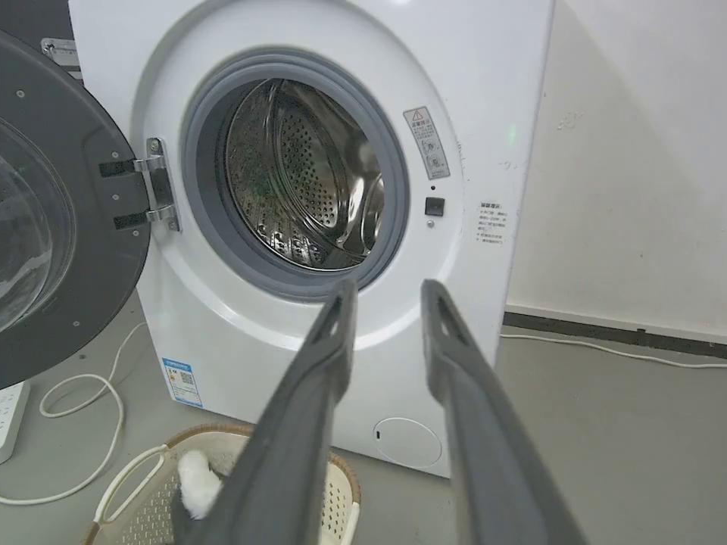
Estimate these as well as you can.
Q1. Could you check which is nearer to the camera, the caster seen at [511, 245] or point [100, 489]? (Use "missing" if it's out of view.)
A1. missing

